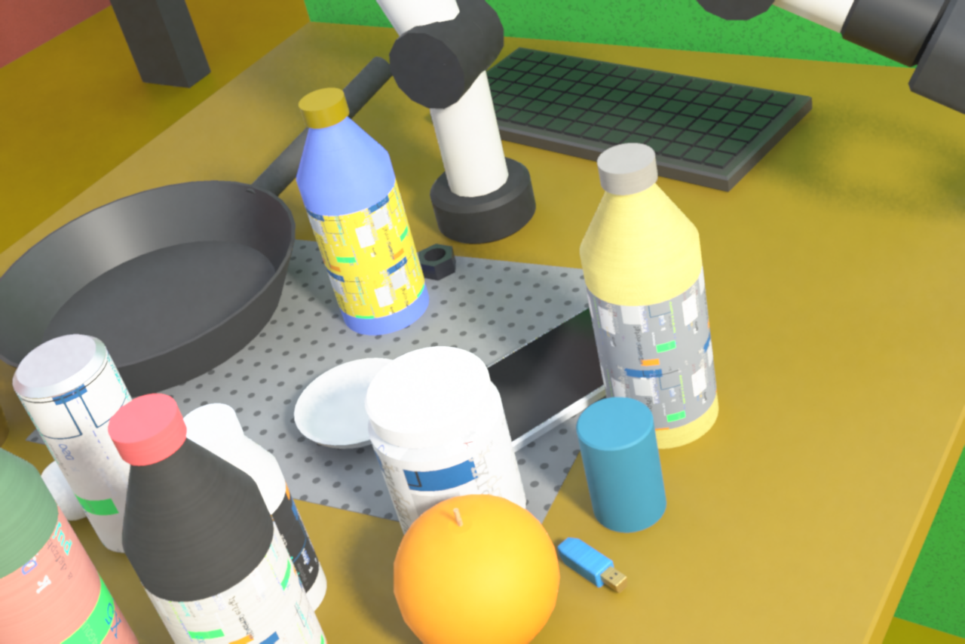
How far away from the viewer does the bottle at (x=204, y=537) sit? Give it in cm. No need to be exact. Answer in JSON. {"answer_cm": 52}
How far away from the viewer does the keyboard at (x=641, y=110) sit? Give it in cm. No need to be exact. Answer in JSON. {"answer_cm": 101}
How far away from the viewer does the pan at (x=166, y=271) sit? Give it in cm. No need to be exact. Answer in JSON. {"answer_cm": 98}
